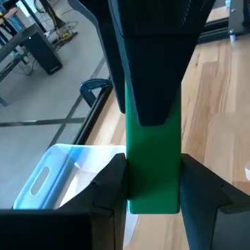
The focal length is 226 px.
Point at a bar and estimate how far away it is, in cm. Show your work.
Pixel: (151, 174)
Edges: (126, 146), (180, 146)
Size in the image = 180 - 126 = 54 px
Real size ~ 2.3 cm
Depth = focal length * real size / size in the image = 226 * 2.3 / 54 = 9.6 cm
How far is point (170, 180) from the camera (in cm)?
9.8
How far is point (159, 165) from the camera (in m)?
0.097
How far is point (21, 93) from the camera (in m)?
3.552
